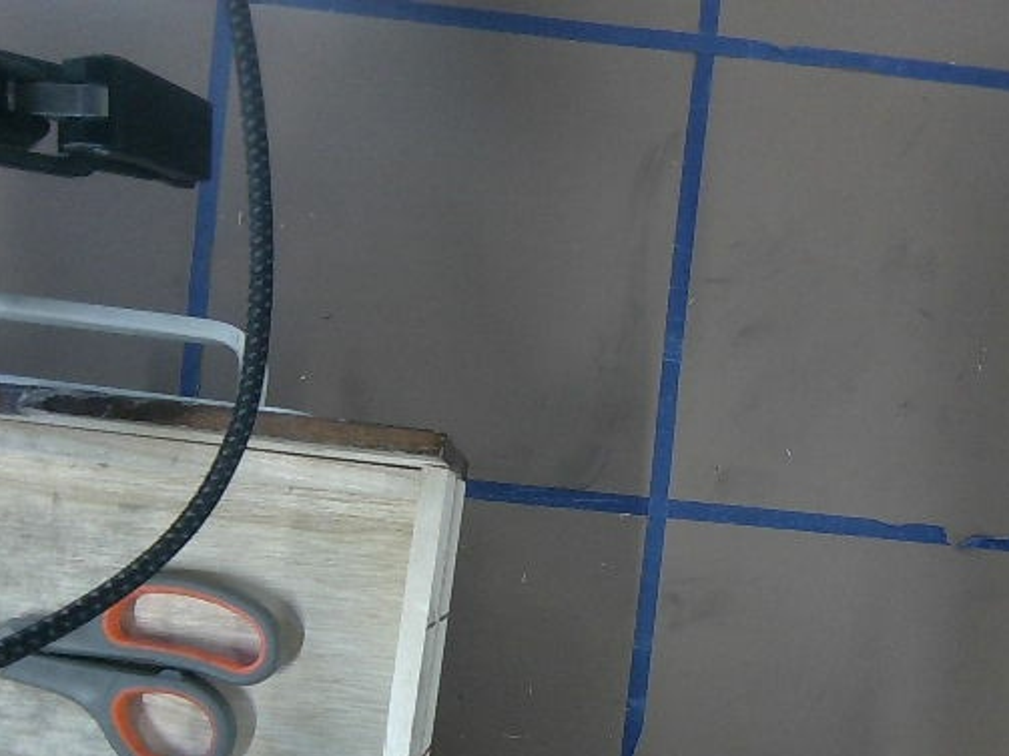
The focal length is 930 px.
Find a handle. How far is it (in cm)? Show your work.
Position in the image: (113, 636)
Endpoints: (161, 667), (177, 576)
Apparent span = √((177 − 161)² + (667 − 576)²) = 92 px
Actual span ≈ 3.5 cm
Depth = focal length × actual span ÷ apparent span = 930 × 3.5 ÷ 92 = 35.4 cm
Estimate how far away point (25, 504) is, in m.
0.367
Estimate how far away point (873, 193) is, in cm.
48.8
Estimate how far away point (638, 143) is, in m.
0.483
